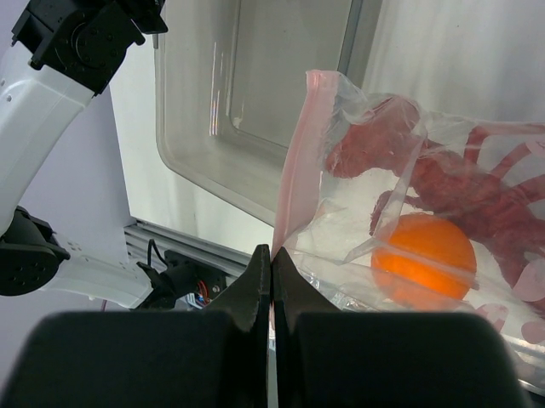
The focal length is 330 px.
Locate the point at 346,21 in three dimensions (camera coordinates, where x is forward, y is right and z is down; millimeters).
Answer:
(367, 78, -207)

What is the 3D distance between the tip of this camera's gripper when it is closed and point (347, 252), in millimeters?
137

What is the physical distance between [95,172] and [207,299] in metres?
0.42

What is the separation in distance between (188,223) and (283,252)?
573 mm

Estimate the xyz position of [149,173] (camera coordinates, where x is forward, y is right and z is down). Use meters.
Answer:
(0.729, -0.277, -0.074)

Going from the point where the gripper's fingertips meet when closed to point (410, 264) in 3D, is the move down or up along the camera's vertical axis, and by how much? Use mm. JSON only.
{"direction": "down", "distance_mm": 24}

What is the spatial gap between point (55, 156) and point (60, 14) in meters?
0.56

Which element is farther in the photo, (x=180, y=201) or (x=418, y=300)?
(x=180, y=201)

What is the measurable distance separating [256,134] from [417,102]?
0.761 feet

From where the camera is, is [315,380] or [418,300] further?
[418,300]

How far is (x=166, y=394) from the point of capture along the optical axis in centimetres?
2.9

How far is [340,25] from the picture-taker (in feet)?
1.22

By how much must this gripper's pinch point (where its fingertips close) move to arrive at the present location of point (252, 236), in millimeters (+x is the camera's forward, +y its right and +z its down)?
(404, -37, 29)

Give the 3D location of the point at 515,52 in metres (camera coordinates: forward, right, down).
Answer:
(0.280, 0.203, -0.132)

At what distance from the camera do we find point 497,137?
29.1 cm

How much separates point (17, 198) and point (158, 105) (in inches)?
9.29

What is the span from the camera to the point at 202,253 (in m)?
0.67

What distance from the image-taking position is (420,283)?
253 millimetres

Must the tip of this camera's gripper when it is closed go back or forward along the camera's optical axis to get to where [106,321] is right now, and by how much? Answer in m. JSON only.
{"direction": "back", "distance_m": 0.115}

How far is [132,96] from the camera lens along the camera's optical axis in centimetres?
70.1

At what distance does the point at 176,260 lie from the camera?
0.71m

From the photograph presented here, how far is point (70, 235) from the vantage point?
78.7cm

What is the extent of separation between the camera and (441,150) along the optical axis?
30.4 centimetres

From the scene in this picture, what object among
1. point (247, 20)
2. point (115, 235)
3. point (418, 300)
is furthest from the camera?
point (115, 235)

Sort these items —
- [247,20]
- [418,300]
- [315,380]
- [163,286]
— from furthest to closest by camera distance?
[163,286] > [247,20] > [418,300] > [315,380]

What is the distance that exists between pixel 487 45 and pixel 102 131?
792 mm

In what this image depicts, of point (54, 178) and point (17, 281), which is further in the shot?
point (54, 178)
